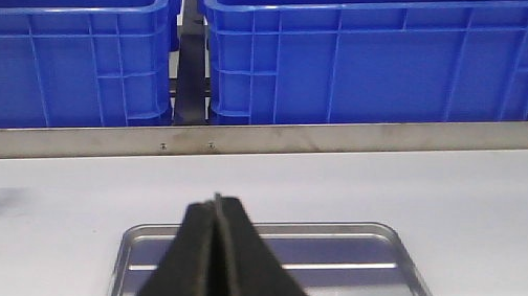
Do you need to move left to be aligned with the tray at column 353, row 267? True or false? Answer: False.
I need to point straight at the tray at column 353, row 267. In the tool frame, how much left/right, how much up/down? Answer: Right by 4.6 inches, down by 8.1 inches.
